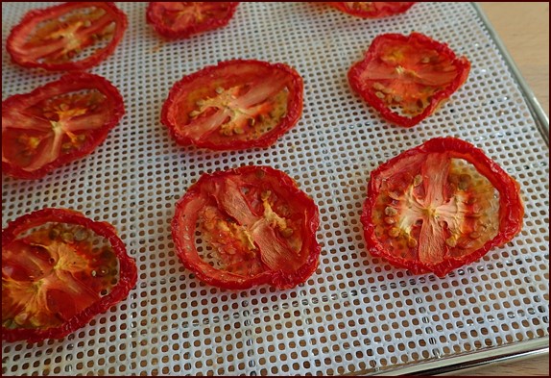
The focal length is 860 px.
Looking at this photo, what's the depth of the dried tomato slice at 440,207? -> 0.260 meters
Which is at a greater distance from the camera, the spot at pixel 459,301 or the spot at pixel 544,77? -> the spot at pixel 544,77
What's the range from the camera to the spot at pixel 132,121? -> 0.296 meters
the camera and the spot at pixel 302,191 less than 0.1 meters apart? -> no
